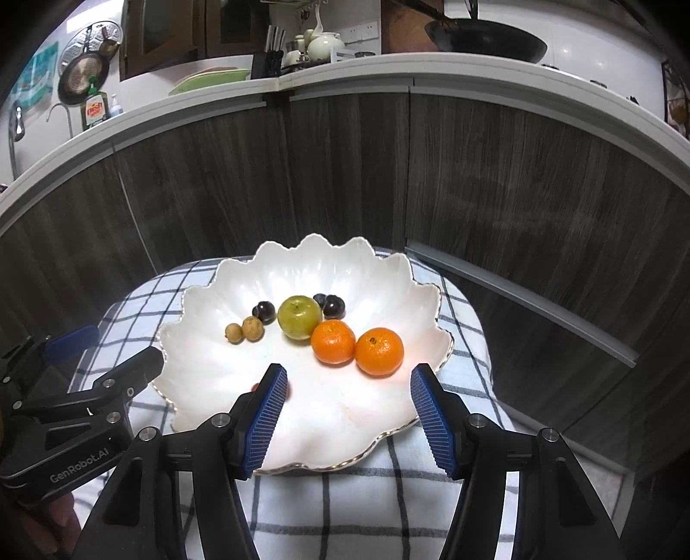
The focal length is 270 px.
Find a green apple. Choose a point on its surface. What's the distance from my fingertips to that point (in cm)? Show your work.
Where the fingertips would meet: at (350, 369), depth ~ 12.9 cm
Green apple: at (300, 315), depth ~ 26.4 cm
Forward = object depth - fingertip depth = 26.4 - 12.9 = 13.5 cm
Right of the fingertips ~ -4.9 cm
Down from the fingertips ~ -1.7 cm
Total distance = sqrt(forward**2 + right**2 + down**2) = sqrt(13.5**2 + (-4.9)**2 + (-1.7)**2) = 14.5 cm
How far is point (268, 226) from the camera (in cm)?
73.1
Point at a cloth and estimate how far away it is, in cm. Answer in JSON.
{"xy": [391, 504], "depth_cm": 15.9}
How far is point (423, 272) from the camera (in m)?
0.382
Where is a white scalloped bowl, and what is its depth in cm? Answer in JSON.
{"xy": [336, 413], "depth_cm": 22.1}
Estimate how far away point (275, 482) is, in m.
0.178
